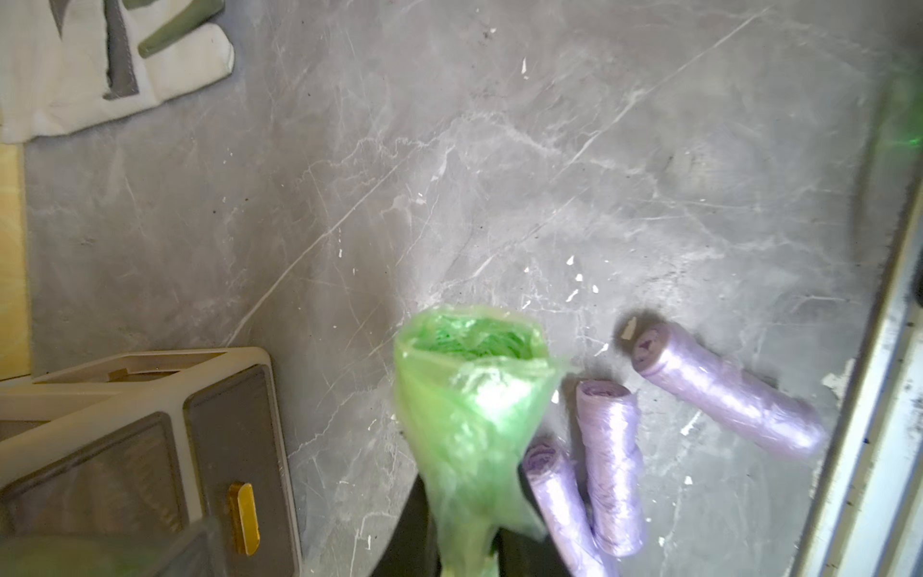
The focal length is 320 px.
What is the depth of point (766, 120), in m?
0.197
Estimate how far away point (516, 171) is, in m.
0.222
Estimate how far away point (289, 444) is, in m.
0.283
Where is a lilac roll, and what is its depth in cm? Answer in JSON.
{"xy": [770, 417], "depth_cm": 18.8}
